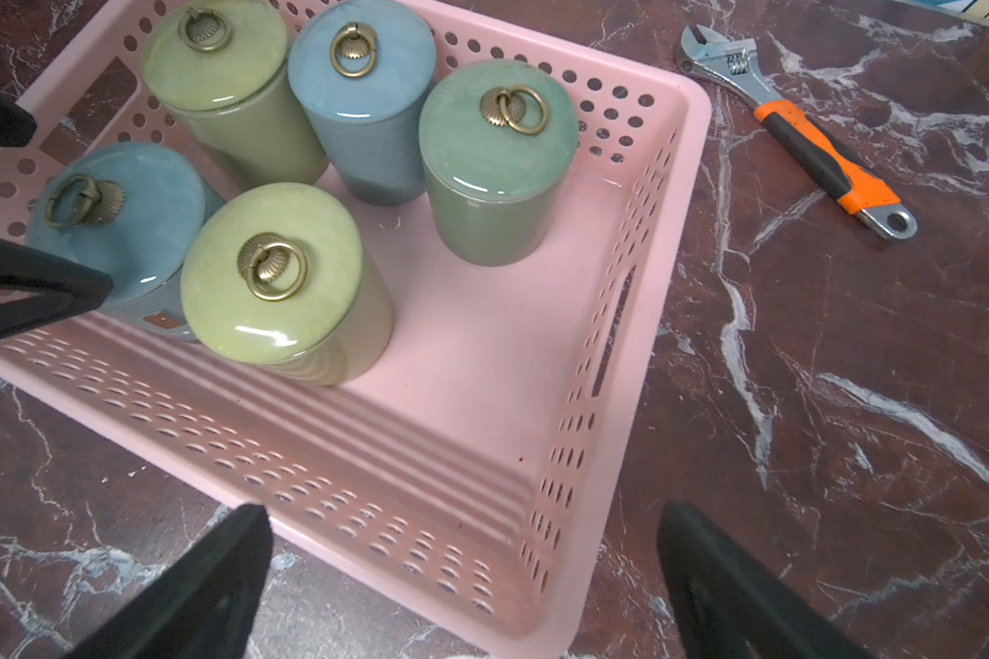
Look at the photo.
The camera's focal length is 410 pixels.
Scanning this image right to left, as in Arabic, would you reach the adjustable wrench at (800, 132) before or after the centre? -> before
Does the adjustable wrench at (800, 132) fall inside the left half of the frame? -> no
